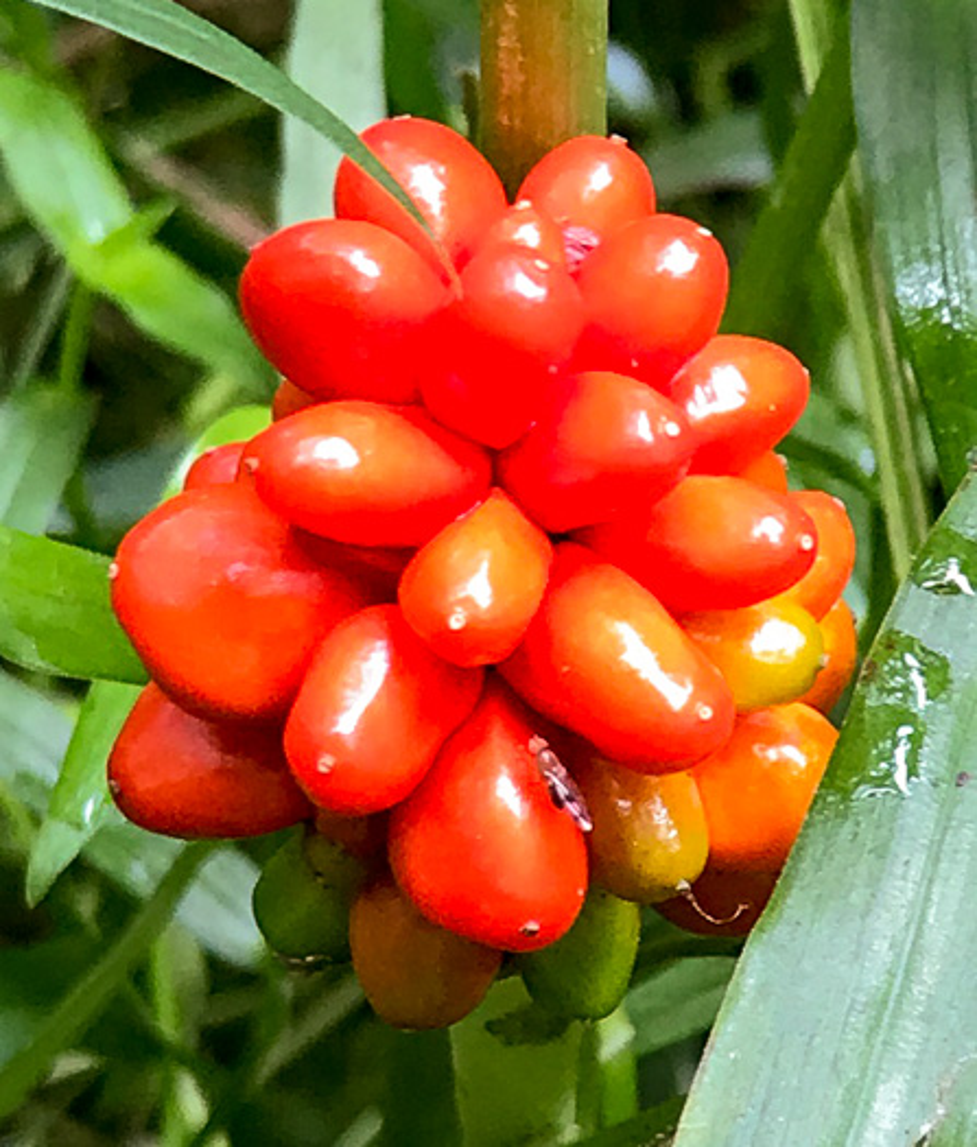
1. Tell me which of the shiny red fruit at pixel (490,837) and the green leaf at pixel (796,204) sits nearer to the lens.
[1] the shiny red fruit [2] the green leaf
[1]
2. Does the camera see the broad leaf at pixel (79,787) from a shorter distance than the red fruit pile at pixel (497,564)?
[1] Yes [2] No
[2]
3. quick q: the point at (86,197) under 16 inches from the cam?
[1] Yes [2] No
[1]
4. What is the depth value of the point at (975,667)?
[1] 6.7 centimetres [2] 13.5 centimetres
[2]
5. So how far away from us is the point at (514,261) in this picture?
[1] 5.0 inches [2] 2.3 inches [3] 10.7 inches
[1]
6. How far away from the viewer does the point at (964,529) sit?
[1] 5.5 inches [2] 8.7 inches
[1]
